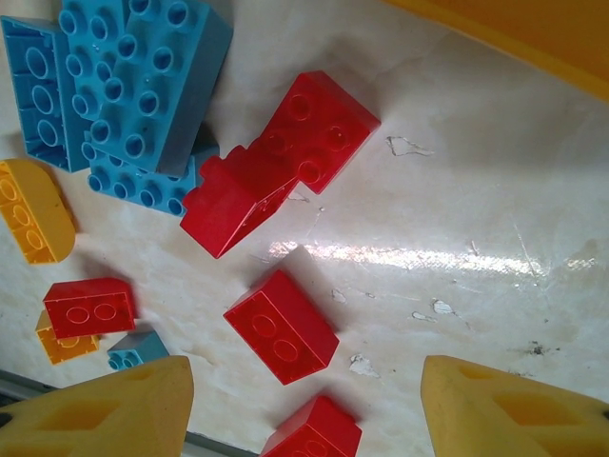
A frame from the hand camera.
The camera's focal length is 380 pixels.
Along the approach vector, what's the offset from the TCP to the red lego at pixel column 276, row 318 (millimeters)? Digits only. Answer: 70
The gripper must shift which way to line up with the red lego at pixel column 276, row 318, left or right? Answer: left
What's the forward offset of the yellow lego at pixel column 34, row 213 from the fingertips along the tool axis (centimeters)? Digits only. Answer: 12.8
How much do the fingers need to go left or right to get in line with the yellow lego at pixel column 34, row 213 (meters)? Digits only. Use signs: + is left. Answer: 0.155
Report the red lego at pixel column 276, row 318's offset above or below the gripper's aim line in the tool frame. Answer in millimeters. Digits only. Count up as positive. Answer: -39
